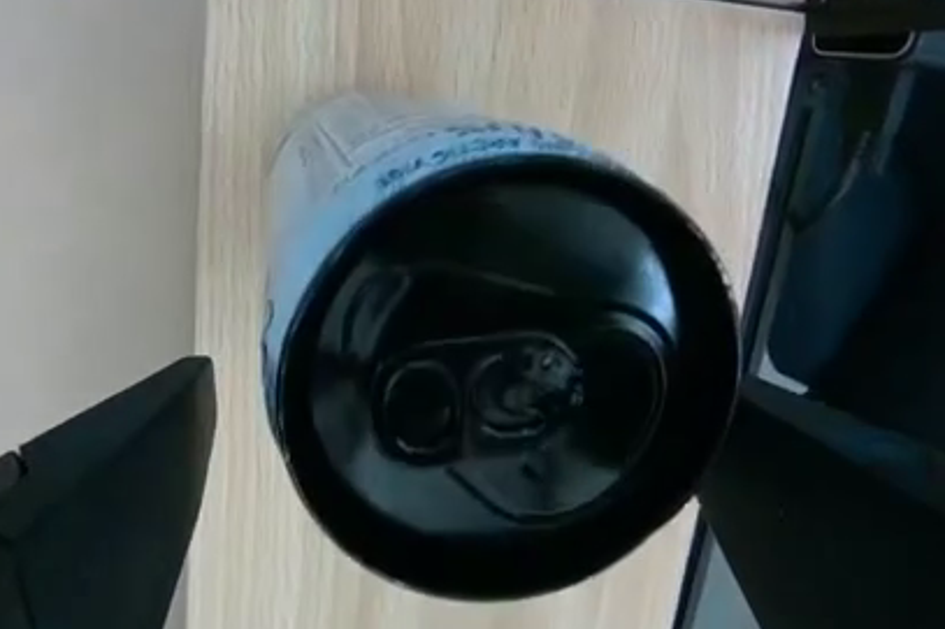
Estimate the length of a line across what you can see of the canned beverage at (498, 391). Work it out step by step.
Physical size ≈ 6.2 cm
Opposite edges: (490, 596), (510, 123)
Apparent size = √((510 − 490)² + (596 − 123)²) = 473 px
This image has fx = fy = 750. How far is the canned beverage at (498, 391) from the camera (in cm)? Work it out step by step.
Distance from the camera = focal length × physical size / apparent size = 750 × 6.2 / 473 = 9.8 cm
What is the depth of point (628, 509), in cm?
9.9
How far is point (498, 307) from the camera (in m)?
0.09
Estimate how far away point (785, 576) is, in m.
0.08
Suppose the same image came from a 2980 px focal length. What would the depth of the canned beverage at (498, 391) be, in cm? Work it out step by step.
Distance from the camera = focal length × physical size / apparent size = 2980 × 6.2 / 473 = 39.1 cm
